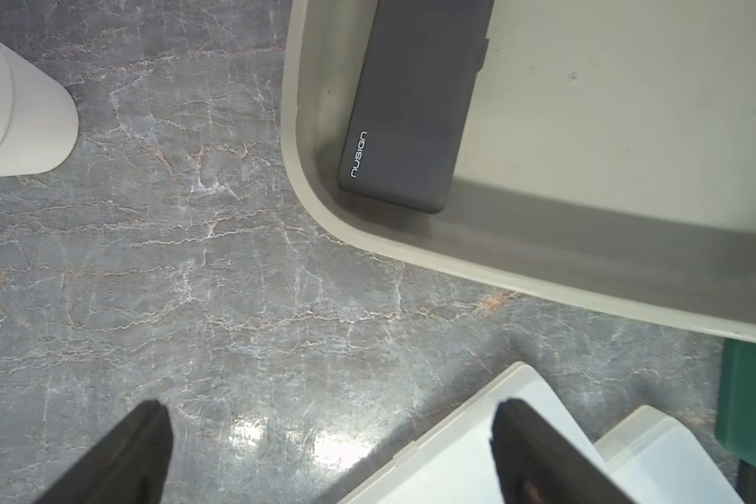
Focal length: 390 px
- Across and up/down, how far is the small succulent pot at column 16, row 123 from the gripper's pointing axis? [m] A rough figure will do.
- left 0.17 m, up 0.03 m
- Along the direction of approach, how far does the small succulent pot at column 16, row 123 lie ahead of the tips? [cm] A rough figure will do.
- 15 cm
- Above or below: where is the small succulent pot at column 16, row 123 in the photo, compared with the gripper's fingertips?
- above
